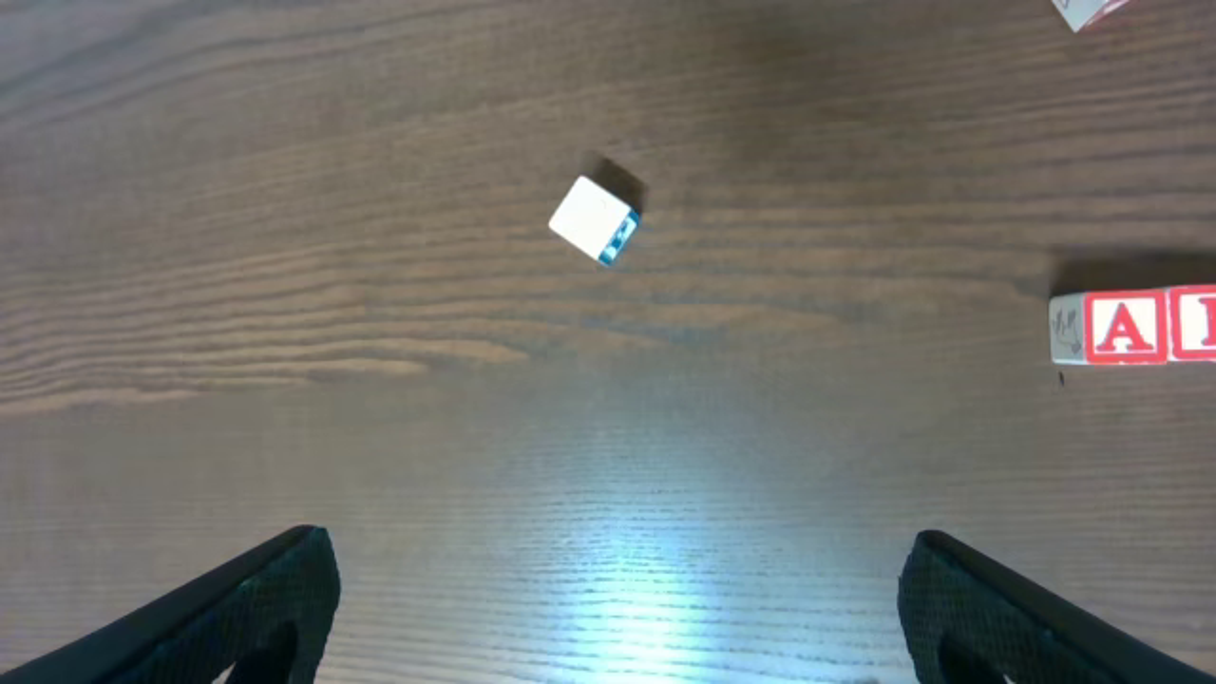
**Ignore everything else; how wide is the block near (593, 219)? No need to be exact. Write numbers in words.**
Thirty-seven millimetres

